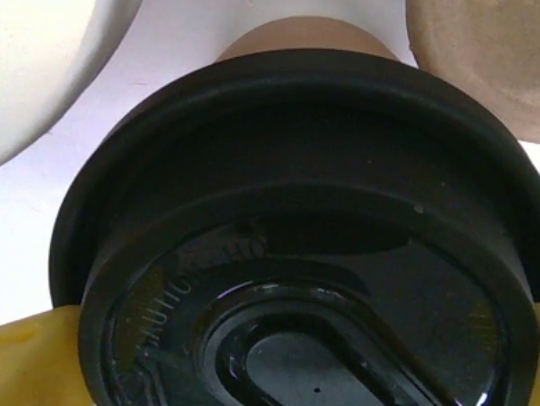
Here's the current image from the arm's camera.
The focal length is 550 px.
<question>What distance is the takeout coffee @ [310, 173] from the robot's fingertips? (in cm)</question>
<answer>About 3.9 cm</answer>
